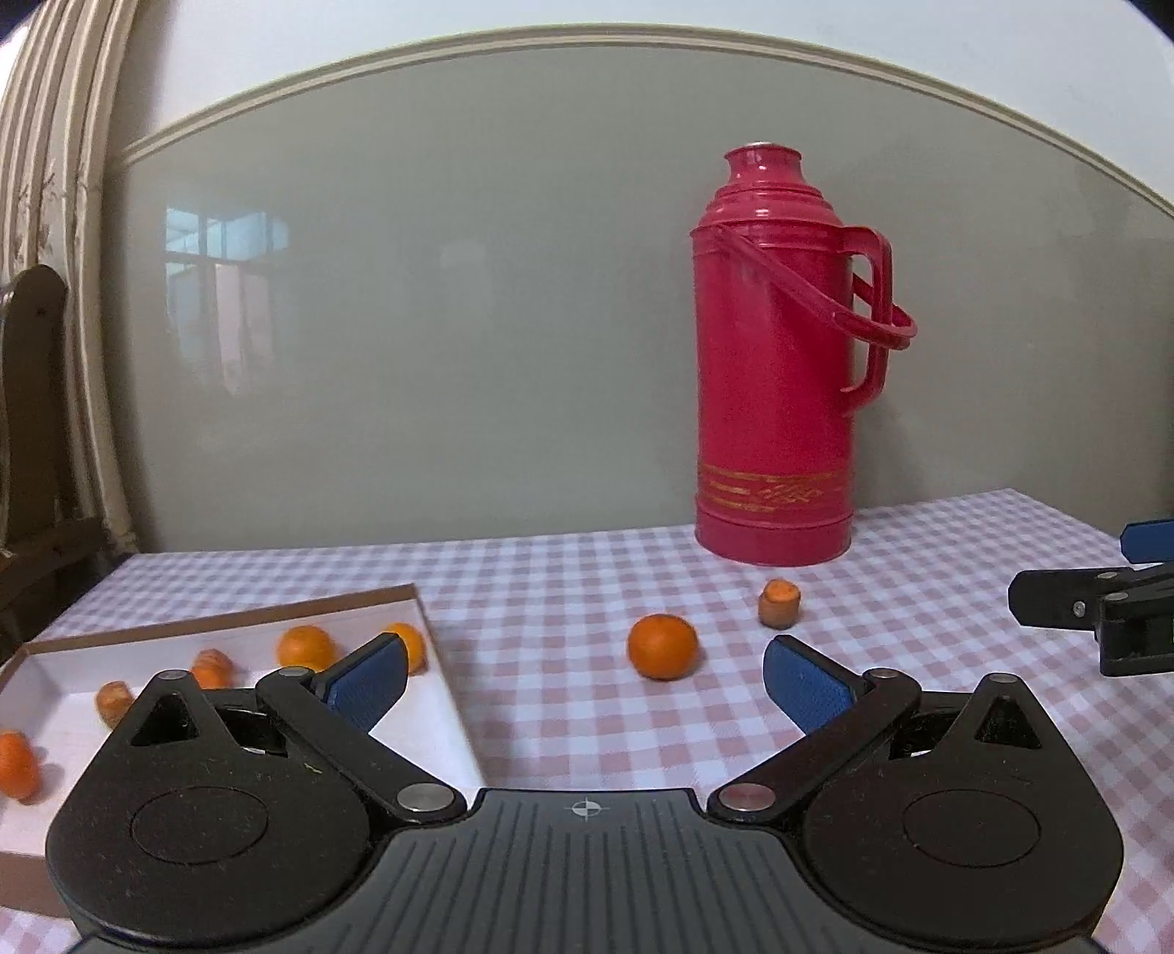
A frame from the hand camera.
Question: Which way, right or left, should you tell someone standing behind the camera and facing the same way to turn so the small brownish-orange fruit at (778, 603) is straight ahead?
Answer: right

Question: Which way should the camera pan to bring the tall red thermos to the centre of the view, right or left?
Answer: right

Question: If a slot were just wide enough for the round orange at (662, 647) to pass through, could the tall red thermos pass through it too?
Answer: no

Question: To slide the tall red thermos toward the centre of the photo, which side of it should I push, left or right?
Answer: right

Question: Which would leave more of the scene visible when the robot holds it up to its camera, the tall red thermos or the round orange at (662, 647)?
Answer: the round orange

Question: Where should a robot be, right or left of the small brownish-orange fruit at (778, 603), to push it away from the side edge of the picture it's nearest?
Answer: right

